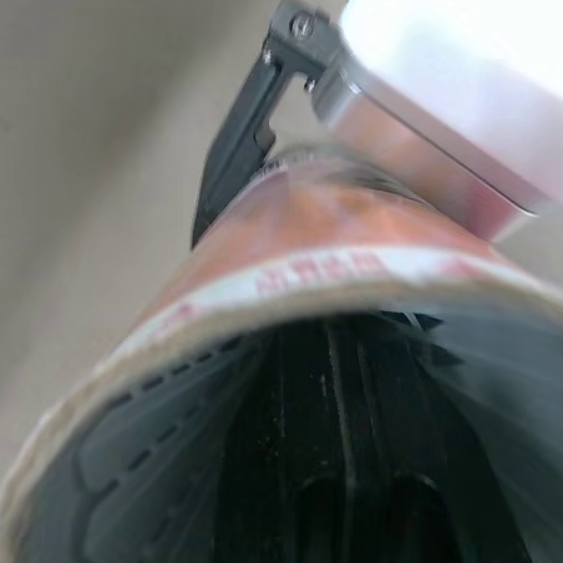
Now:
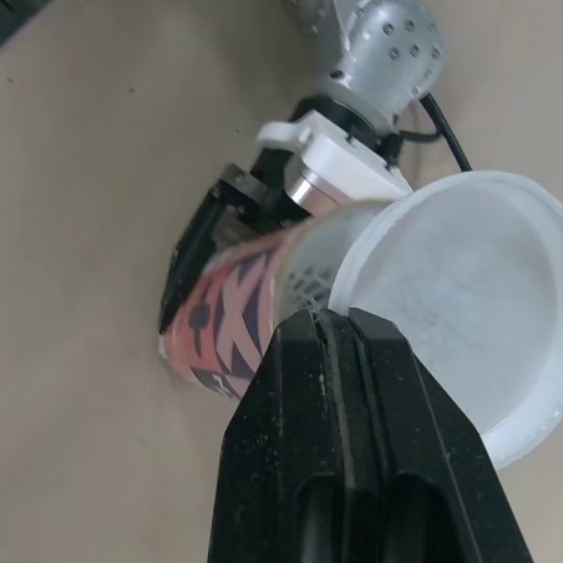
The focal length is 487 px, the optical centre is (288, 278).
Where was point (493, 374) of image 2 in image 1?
out of view
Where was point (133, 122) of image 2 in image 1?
[8, 185]
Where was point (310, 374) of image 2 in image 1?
on the gripper
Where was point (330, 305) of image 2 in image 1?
moved
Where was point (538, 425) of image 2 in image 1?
out of view
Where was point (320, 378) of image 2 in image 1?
on the gripper
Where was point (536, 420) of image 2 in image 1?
out of view
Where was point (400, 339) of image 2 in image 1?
on the gripper
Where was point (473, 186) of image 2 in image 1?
moved
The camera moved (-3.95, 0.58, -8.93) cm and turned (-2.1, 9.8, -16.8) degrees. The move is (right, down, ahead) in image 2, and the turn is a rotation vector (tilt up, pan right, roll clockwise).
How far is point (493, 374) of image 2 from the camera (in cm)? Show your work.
Same point in image 1: out of view, so can't triangulate
Depth: about 12.1 cm
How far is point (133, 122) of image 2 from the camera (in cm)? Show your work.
Same point in image 1: (8, 185)
Lens distortion: small
With the camera's turn undone = (8, 185) rotated by (2.1, -9.8, 16.8) degrees = (-70, 54)
Disparity in x = -70 - 133 = -203 px
Pixels from centre = -70 - 288 = -358 px
Depth = (focal length * move right - pixels from centre * move ahead) / disparity = (487 * (-3.95) - (-358) * (-8.93)) / (-203) = (-1923.65 - 3196.94) / (-203) = -5120.59 / (-203) = 25.2 cm
